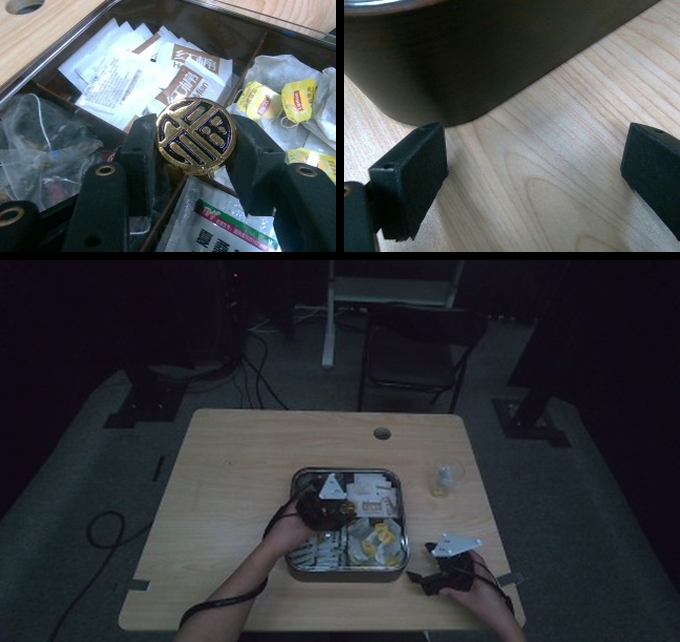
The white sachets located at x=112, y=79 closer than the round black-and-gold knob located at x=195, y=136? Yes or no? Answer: No.
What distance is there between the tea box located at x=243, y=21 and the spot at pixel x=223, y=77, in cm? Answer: 4.5 cm.
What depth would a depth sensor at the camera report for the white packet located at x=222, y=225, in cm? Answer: 11.3 cm.
